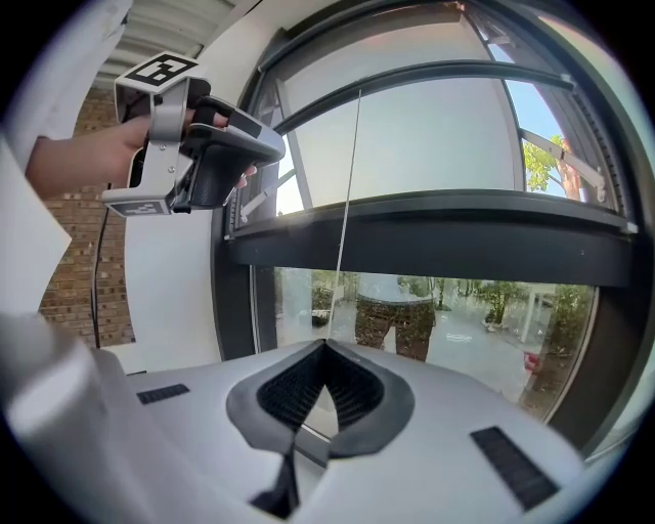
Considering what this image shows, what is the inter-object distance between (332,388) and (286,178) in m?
0.666

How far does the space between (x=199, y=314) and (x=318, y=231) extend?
0.456 metres

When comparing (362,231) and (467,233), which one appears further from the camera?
(362,231)

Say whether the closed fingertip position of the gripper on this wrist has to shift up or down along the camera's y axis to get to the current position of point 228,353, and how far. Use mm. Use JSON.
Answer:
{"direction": "down", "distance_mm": 251}

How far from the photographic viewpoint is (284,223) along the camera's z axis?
26.4 centimetres

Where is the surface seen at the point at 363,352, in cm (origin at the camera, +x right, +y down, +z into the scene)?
(2.3, 5.5, 8.7)

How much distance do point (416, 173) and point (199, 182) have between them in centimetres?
54.1

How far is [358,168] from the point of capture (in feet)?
1.631

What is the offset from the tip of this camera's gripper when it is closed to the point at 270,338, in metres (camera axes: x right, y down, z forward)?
(-0.208, 0.232, 0.434)

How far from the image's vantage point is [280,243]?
28.3 centimetres

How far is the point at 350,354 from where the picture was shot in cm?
8.6

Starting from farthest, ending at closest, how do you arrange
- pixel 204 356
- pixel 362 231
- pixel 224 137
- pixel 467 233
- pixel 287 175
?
pixel 287 175 > pixel 204 356 > pixel 362 231 > pixel 467 233 > pixel 224 137

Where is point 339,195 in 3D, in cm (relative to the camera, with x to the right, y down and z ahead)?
(4.8, -26.7, 57.9)

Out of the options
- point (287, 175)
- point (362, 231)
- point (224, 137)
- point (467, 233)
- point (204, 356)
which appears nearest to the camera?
point (224, 137)

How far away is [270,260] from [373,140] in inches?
19.93

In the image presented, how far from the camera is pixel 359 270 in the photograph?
0.207 meters

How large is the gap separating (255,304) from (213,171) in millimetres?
459

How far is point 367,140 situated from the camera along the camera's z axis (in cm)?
43.9

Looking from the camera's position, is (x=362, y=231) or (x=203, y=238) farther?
(x=203, y=238)

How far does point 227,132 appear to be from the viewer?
101 millimetres

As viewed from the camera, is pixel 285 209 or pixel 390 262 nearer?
pixel 390 262

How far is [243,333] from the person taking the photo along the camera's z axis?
0.470 m

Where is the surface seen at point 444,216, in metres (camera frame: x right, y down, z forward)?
(0.128, -0.052, 0.141)

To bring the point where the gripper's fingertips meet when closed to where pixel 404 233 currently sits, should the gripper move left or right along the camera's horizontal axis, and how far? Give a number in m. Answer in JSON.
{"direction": "right", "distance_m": 0.098}

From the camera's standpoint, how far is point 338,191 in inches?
22.60

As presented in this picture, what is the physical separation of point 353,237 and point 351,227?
0.046 feet

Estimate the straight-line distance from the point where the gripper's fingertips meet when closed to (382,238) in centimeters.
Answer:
13.7
